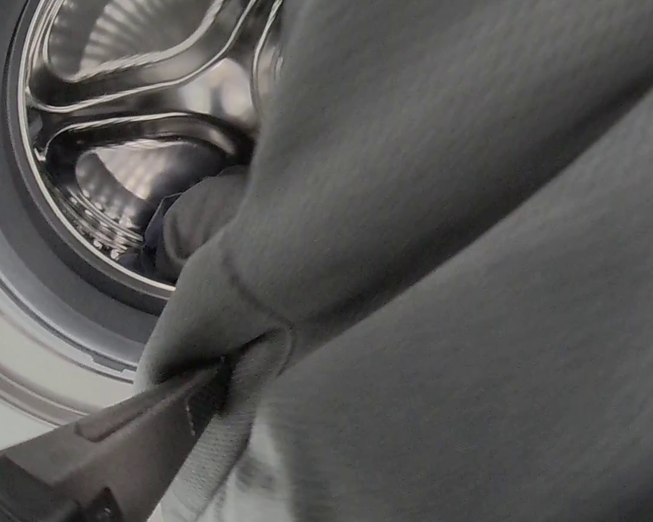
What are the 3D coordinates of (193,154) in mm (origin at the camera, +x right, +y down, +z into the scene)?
(-181, -137, 385)

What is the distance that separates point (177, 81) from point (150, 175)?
13.4 cm

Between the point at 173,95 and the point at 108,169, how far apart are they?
13.5 centimetres

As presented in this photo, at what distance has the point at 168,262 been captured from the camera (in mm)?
228

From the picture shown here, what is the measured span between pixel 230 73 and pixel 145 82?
10.4 centimetres

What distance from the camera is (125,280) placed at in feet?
0.649

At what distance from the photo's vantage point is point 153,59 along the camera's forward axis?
289 mm

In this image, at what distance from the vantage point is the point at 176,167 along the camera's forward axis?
389mm

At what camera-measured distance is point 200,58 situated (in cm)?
30.6

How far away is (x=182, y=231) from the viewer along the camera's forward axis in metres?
0.238

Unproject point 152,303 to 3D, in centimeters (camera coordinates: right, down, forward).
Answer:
(-12.0, 3.2, 20.4)

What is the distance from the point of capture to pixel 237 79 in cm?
33.9

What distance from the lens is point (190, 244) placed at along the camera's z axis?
9.27 inches

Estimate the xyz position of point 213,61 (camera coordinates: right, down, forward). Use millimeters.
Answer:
(-143, -231, 313)

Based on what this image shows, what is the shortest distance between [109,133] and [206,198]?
207 millimetres

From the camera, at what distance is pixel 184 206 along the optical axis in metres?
0.245
